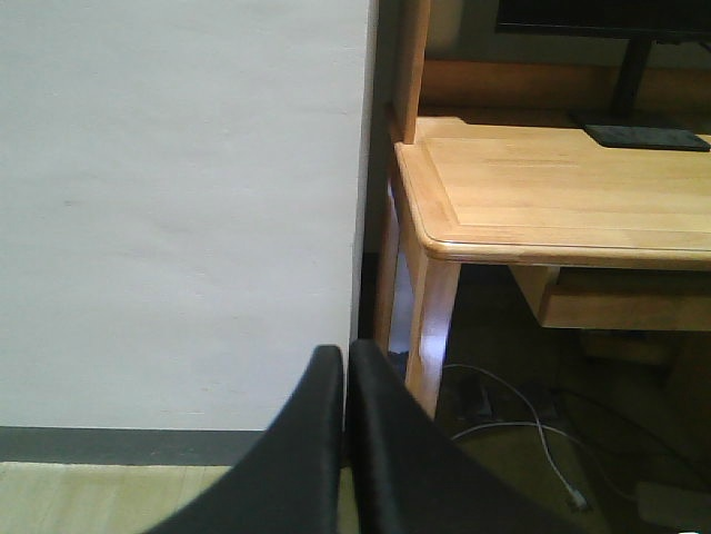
Estimate the distance between the camera and the point at <36, 441>.
(1) 284.4cm (2) 109.9cm (3) 176.8cm
(2)
Is the point at <588, 176> nearer the camera than the point at <574, 267> is?
(1) No (2) Yes
(1)
How far apart, point to point, are the point at <569, 43> and the point at <58, 441>?
(1) 38.0cm (2) 123.6cm (3) 222.9cm (4) 68.6cm
(2)
What's nearer the camera in this picture, the point at <193, 461> or the point at <674, 373>?
(1) the point at <674, 373> (2) the point at <193, 461>
(2)
the depth at the point at <569, 43>?
(1) 49.2cm (2) 206.5cm (3) 24.0cm (4) 100.7cm
(4)
